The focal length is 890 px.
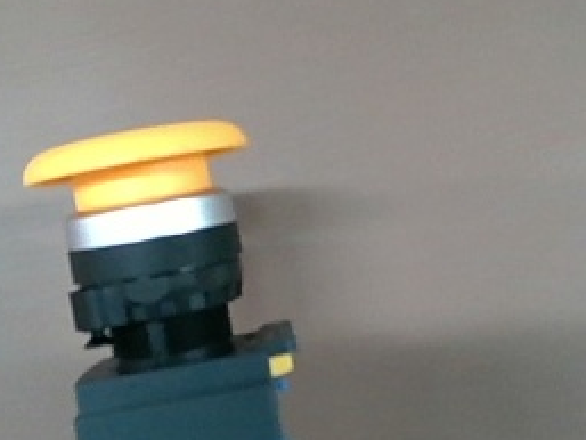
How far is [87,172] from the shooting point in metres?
0.139

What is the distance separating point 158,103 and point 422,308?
0.270 feet

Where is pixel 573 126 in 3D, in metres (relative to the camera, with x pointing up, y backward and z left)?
(0.024, -0.225, -0.071)

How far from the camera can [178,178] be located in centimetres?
14.4

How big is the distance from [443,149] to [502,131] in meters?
0.016

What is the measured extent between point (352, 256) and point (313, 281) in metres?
0.011

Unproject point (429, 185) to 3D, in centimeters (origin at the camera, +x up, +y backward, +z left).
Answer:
(0.9, -22.1, -3.4)

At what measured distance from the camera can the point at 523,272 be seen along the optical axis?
22.1 cm

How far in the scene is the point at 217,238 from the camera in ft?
0.474

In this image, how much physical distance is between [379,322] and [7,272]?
0.298 feet

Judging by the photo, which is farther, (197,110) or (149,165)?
(197,110)

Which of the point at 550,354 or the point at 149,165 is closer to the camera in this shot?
the point at 149,165

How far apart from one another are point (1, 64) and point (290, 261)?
87mm

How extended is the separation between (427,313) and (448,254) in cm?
1.5

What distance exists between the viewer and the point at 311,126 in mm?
220

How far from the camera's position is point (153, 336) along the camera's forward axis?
0.143 m

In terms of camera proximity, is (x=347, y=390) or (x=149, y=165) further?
(x=347, y=390)

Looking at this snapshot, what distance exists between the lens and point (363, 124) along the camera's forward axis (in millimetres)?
221

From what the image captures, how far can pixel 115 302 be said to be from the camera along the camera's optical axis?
14.0 centimetres

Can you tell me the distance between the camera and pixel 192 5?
220mm

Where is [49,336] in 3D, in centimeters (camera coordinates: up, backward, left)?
(-2.8, -21.1, 5.9)
